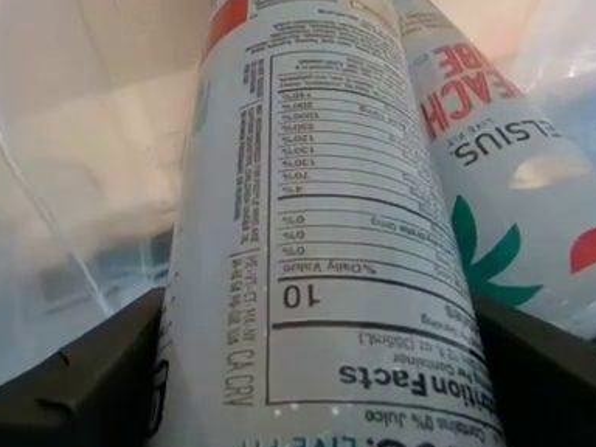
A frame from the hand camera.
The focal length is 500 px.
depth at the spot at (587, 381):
0.070 metres
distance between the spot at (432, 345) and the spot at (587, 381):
0.020 metres
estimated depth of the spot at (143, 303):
0.093 metres
